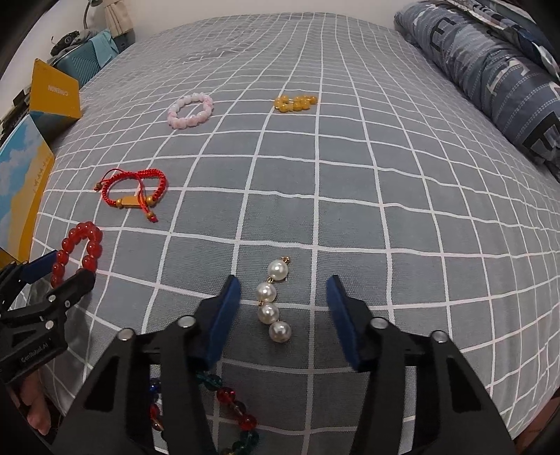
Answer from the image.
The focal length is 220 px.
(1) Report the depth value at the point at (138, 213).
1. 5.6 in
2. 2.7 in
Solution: 1.
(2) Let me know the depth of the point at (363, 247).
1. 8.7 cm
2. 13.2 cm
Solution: 2.
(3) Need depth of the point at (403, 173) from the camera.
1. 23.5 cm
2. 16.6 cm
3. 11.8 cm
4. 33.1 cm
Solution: 2.
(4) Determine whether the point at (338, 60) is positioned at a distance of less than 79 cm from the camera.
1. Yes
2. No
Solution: 1.
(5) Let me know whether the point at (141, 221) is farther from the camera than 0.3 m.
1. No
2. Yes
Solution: 1.
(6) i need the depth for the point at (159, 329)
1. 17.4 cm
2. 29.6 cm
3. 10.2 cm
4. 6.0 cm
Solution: 3.
